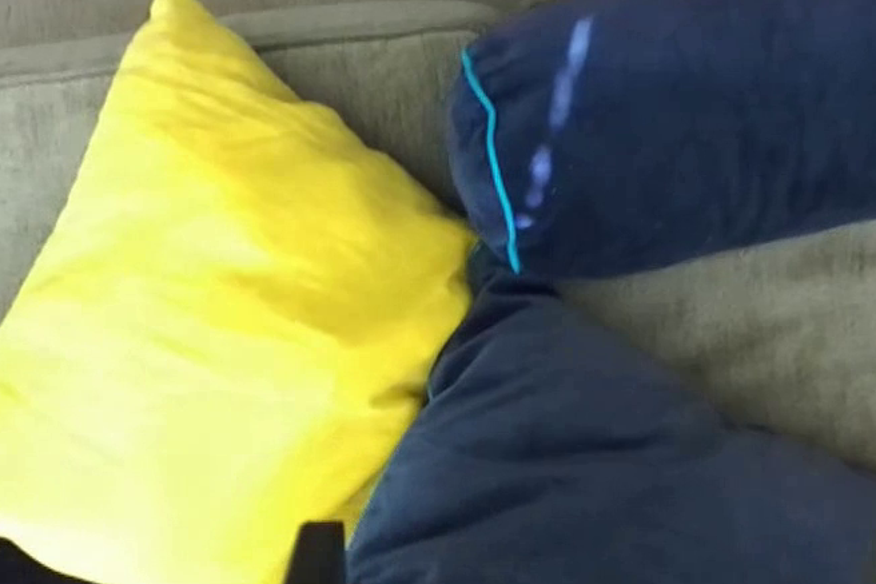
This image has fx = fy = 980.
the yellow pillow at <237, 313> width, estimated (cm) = 28
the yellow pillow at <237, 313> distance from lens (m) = 0.62
